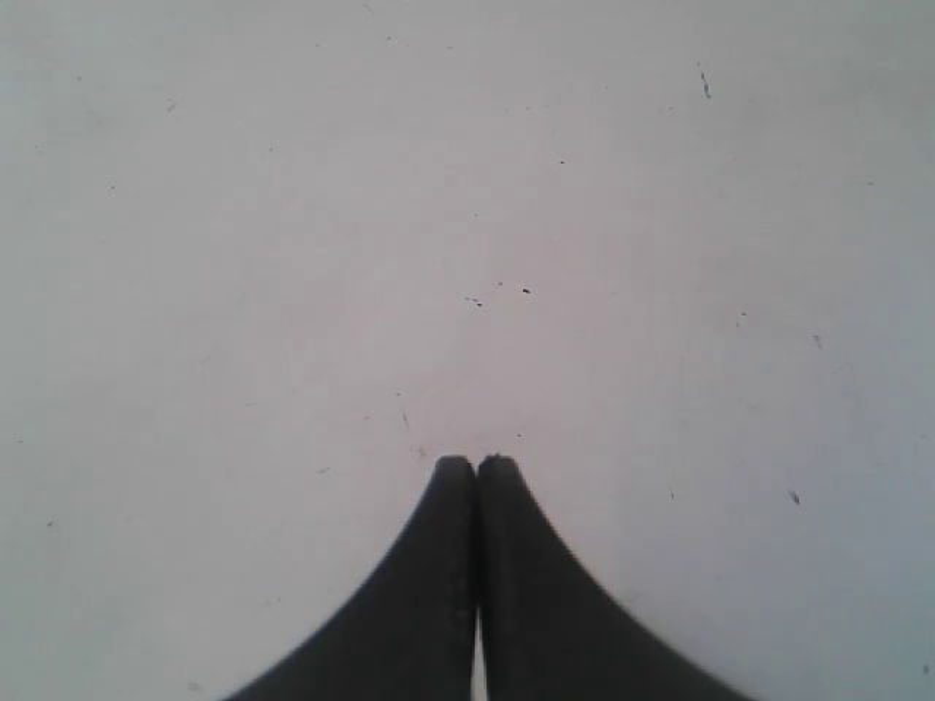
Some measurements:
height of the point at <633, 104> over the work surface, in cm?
~0.0 centimeters
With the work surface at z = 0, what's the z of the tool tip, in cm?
~11.7 centimeters
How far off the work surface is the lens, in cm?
~22.6 centimeters
